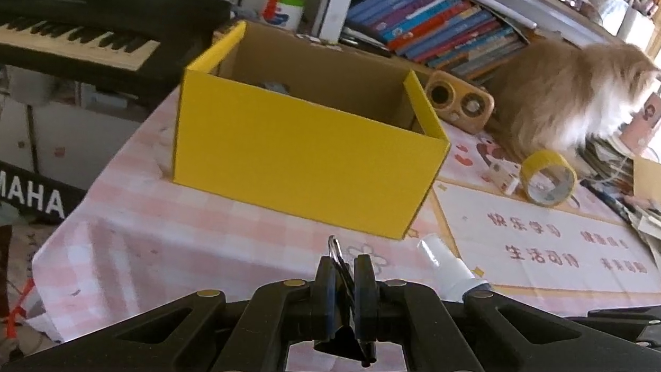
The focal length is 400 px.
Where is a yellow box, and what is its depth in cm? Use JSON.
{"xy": [349, 151], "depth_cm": 33.7}
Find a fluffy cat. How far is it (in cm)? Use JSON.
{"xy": [558, 94], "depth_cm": 70.5}
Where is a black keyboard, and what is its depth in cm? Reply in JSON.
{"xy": [117, 34], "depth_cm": 57.8}
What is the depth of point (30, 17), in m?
0.526
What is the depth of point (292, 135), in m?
0.328
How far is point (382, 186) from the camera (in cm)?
35.8
